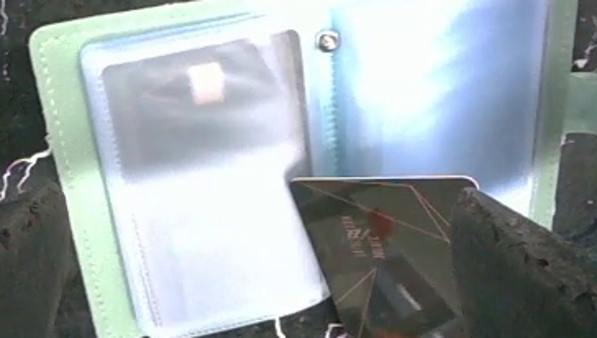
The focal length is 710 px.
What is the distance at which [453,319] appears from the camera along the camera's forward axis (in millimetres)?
206

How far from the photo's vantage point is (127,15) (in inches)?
7.23

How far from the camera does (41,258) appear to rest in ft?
0.43

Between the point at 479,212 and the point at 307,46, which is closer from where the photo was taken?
the point at 479,212

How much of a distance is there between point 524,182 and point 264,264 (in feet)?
0.30

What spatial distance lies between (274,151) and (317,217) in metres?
0.02

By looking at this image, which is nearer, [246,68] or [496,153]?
[246,68]

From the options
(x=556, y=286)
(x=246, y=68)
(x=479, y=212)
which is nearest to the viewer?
(x=556, y=286)

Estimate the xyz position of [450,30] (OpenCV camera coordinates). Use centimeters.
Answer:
(4.4, -4.0, 20.4)

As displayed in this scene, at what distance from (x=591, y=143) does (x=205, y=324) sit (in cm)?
14.5

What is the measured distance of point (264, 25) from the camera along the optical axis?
19.0 cm

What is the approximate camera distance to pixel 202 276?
0.21 meters

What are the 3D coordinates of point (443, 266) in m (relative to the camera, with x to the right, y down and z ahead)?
(0.039, 0.026, 0.195)

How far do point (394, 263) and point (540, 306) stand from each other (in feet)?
0.33

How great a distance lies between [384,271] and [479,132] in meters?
0.05

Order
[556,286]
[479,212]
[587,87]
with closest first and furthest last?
[556,286] < [479,212] < [587,87]

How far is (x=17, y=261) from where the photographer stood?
0.391 ft

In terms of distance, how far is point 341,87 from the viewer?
0.665 ft

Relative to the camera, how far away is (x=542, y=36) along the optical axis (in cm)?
21.4

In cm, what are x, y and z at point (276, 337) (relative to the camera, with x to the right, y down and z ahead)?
(-0.8, 5.8, 25.1)

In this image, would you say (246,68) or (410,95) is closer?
(246,68)

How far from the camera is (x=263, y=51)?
19.0cm
